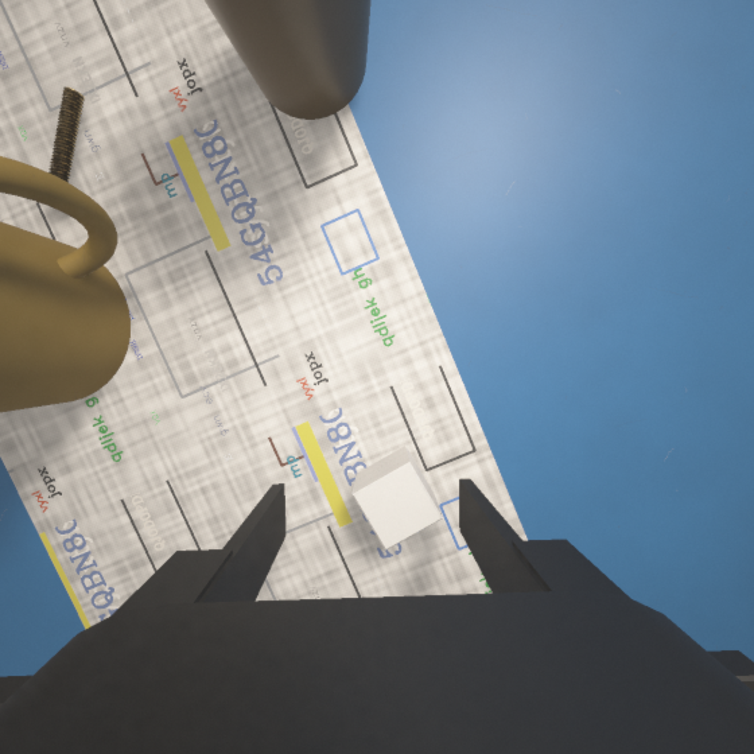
Relative to the gripper's fingertips, the bolt is positioned 6 in left, 7 in up and 1 in forward.
Relative to the gripper's fingertips, the point at column 683, row 189 is positioned 6 in right, 6 in up and 1 in forward.
Relative to the gripper's fingertips, the point at column 540, row 156 is positioned 3 in right, 6 in up and 1 in forward.
Straight-line range from the fingertips to the point at column 310, row 508: 2 in.
